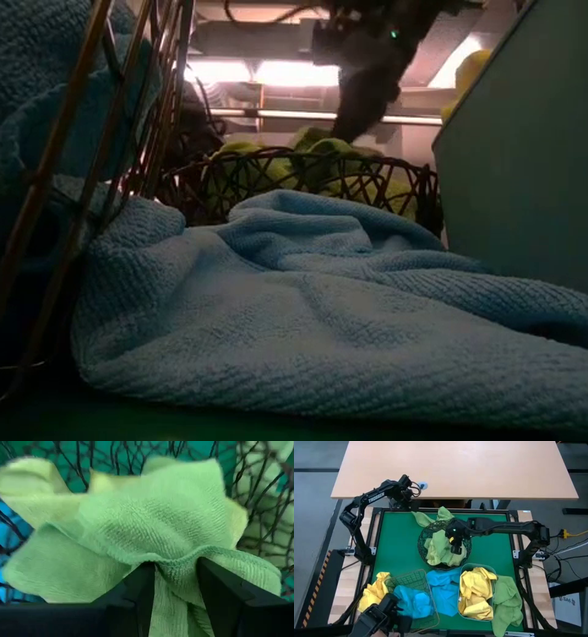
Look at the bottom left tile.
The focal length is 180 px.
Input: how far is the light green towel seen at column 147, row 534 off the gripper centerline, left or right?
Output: Left by 1.7 cm
